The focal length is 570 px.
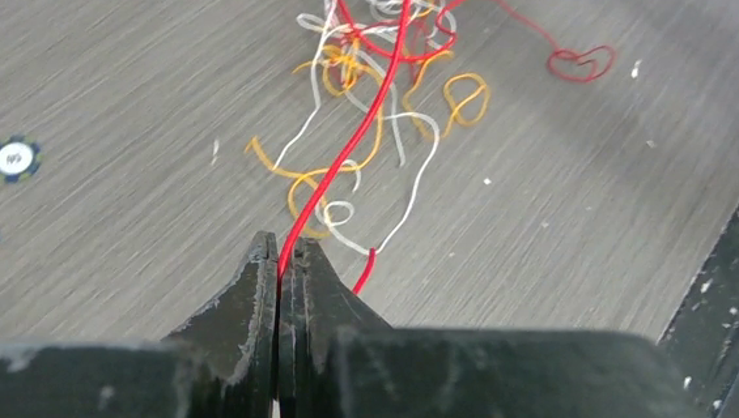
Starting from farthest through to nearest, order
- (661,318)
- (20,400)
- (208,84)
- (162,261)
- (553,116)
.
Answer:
(553,116)
(661,318)
(208,84)
(162,261)
(20,400)

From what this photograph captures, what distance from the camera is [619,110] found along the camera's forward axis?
594mm

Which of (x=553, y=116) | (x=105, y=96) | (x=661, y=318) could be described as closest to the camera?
(x=105, y=96)

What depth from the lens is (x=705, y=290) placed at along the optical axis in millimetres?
538

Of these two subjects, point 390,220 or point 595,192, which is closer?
point 390,220

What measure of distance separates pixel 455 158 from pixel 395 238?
0.10 meters

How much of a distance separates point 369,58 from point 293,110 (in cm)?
9.7

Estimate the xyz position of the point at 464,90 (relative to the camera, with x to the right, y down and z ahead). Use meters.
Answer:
(0.090, -0.115, 0.555)

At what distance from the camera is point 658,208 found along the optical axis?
1.837 feet

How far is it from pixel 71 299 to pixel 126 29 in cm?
24.8

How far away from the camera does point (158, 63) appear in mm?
478

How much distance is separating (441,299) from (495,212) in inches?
3.84

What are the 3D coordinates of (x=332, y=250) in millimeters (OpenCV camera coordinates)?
(-31, 33, 459)

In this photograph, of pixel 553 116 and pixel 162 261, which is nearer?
pixel 162 261

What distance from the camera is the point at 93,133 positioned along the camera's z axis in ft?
1.44

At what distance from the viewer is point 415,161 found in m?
0.51

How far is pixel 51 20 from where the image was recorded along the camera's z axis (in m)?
0.47

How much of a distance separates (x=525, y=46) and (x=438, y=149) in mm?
167

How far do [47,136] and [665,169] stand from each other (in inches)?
22.24

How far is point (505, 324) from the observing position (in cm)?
47.5

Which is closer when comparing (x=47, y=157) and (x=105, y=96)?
(x=47, y=157)

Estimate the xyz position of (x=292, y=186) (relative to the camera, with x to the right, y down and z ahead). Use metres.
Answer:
(-0.065, -0.019, 0.467)

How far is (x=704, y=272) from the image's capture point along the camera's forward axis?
545 millimetres
